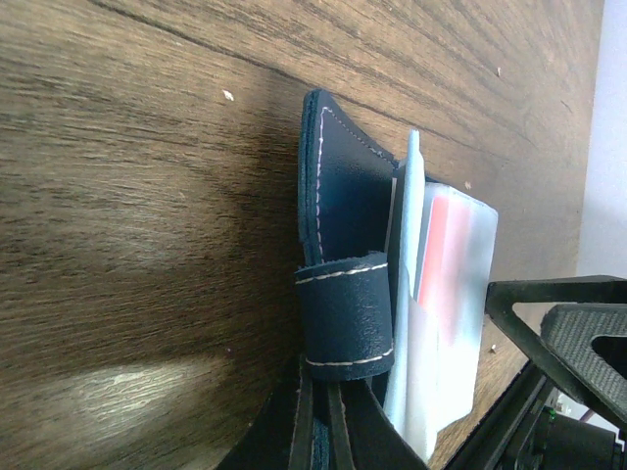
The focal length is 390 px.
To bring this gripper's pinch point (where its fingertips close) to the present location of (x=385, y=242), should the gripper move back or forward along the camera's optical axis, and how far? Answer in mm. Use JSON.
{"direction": "forward", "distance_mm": 19}

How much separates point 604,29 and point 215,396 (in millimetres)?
747

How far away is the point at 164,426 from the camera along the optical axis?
8.0 cm

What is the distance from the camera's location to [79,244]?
2.57 inches

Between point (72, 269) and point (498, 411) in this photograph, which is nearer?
point (72, 269)

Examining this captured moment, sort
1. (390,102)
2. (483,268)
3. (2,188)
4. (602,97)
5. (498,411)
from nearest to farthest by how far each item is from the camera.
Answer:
(2,188) → (390,102) → (483,268) → (498,411) → (602,97)

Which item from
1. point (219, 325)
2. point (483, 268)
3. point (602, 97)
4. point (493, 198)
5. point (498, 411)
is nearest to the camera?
point (219, 325)

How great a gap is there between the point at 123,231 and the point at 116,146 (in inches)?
0.61

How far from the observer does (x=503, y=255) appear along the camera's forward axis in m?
0.263

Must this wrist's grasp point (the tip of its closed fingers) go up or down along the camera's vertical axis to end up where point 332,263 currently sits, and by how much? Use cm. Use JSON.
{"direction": "up", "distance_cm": 3.0}

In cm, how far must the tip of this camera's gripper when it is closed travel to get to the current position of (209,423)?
2.8

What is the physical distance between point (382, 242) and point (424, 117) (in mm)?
72

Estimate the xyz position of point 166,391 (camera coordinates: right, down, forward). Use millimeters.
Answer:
(-32, 32, 80)

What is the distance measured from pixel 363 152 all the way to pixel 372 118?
0.031 m

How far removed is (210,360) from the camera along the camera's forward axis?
88 millimetres

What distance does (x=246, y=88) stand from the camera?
0.089 meters

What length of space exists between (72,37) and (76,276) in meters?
0.039

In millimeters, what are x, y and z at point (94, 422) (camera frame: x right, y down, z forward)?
(-41, 34, 70)

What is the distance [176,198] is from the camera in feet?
0.257

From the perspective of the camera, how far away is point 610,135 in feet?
1.869

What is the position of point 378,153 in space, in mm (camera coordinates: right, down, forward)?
(18, -25, 112)

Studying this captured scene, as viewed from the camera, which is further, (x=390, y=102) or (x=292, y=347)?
(x=390, y=102)

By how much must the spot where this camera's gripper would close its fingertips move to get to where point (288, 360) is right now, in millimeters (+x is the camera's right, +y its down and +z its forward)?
(-9, 0, 13)

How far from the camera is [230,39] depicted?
0.084m

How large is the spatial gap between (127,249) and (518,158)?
0.275 m

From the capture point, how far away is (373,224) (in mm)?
108
